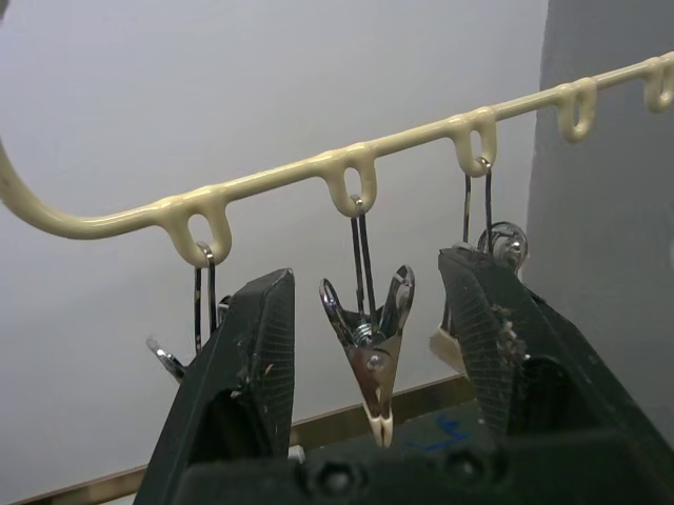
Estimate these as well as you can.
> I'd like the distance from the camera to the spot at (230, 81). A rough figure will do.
approximately 60 cm
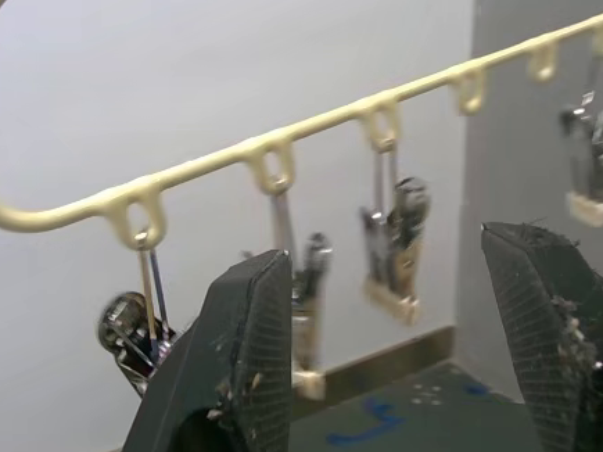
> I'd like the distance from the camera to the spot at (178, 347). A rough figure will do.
approximately 8 cm
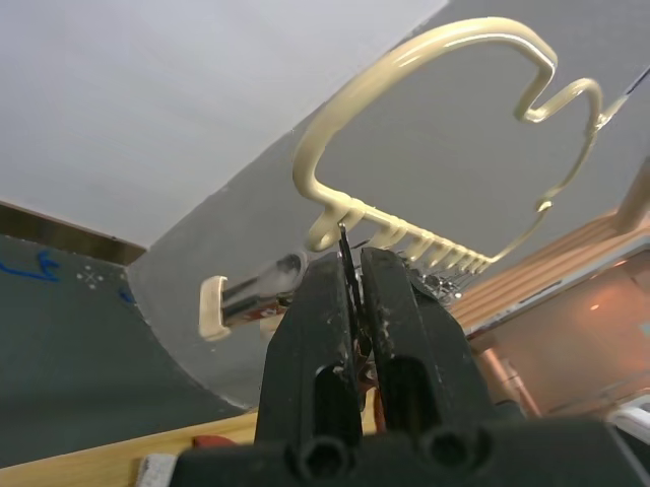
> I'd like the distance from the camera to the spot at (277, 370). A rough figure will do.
approximately 7 cm
